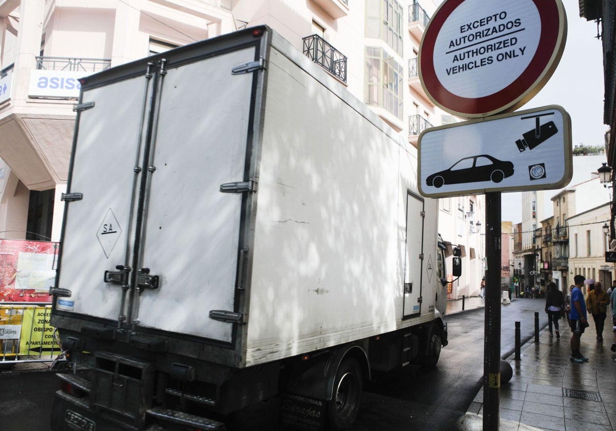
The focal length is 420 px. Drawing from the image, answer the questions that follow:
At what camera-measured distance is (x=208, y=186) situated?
11.0 feet

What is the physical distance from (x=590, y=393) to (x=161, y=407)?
21.9ft

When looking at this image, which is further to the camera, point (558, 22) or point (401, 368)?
point (401, 368)

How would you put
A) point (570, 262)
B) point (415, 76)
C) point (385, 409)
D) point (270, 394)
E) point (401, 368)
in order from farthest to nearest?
1. point (570, 262)
2. point (415, 76)
3. point (401, 368)
4. point (385, 409)
5. point (270, 394)

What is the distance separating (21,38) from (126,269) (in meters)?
10.6

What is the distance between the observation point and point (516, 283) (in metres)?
63.4

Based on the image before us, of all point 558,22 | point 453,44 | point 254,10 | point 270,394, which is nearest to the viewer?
point 558,22

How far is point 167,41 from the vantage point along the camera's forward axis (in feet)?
39.7

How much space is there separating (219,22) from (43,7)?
460cm

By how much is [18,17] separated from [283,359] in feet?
54.5

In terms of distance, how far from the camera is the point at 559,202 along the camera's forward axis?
179ft

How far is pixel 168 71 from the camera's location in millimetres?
3766

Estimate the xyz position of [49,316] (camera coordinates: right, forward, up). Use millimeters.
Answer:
(-4489, 7320, -1758)

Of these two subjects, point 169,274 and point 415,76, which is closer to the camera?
point 169,274

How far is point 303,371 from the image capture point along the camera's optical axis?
410 cm

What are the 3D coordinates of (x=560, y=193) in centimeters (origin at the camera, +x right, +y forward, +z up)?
(3217, 5384, 278)

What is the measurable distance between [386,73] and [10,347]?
18.2m

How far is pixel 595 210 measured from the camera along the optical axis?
124 ft

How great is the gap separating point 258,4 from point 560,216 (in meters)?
52.8

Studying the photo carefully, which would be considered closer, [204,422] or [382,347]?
[204,422]

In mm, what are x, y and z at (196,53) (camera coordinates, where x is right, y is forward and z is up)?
(-955, 3613, 1386)

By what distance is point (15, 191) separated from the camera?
15.1m

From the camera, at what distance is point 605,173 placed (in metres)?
16.9
